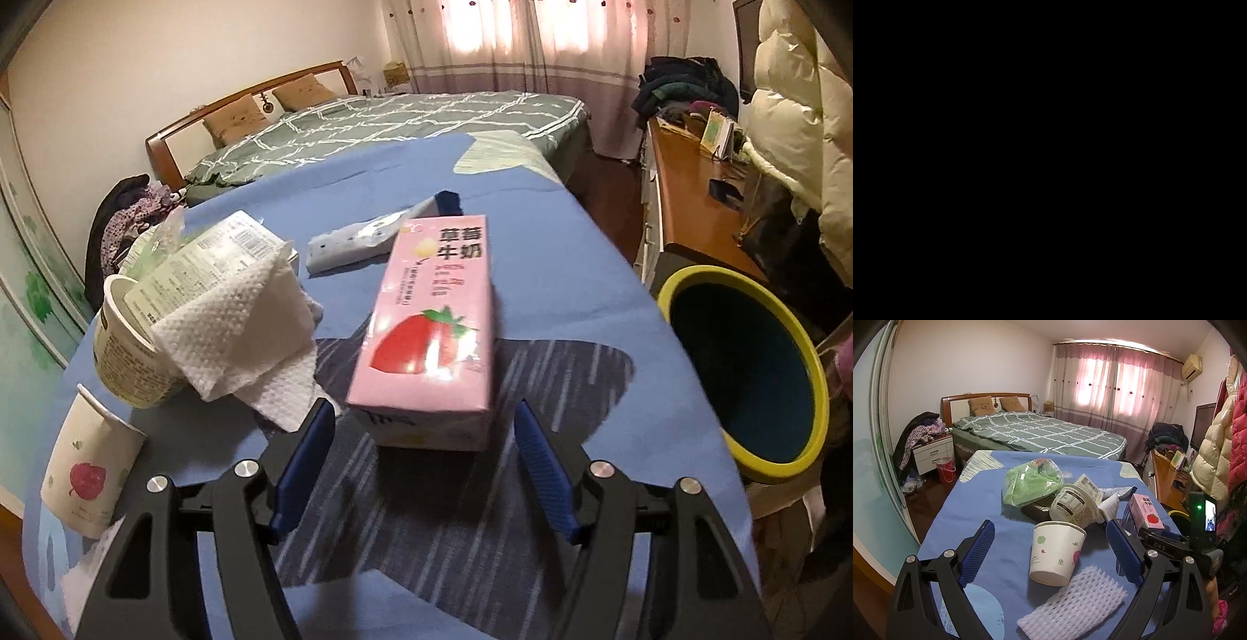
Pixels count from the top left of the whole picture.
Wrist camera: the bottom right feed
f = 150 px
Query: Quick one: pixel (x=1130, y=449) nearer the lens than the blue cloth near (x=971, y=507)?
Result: no
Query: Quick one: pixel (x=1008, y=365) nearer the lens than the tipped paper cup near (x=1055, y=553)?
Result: no
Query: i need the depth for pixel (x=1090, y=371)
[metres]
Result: 2.595 metres
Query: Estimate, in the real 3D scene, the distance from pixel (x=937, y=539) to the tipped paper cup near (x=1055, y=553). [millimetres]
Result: 221 millimetres
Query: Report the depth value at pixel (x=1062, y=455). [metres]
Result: 0.545 metres
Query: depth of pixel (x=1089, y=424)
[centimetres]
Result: 313.4 centimetres
